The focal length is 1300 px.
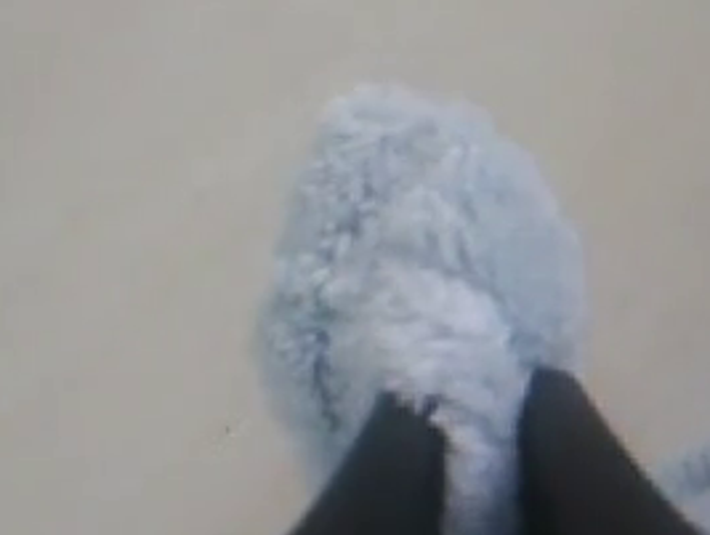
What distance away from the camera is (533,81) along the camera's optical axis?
227 millimetres

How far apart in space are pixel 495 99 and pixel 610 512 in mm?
148

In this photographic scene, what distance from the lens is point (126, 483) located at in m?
0.28

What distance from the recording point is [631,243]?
214 mm

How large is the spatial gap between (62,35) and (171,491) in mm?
103

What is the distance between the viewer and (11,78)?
1.003 feet

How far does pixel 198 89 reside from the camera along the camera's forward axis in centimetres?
27.3

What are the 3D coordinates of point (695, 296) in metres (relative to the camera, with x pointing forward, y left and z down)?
(0.207, -0.055, 0.005)

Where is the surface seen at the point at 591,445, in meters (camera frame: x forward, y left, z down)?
(0.100, -0.018, 0.014)

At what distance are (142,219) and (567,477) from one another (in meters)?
0.20

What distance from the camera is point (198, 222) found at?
271 millimetres

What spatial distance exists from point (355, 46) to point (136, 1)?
0.06 metres

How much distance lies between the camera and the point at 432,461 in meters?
0.10

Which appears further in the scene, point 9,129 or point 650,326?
point 9,129

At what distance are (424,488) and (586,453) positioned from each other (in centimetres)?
1.3

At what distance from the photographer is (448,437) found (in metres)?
0.10

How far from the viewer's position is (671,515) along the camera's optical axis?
9.0cm

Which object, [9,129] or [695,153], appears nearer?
[695,153]

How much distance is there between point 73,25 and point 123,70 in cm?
2.0

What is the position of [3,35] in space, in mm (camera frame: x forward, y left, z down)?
(308, 80, -53)
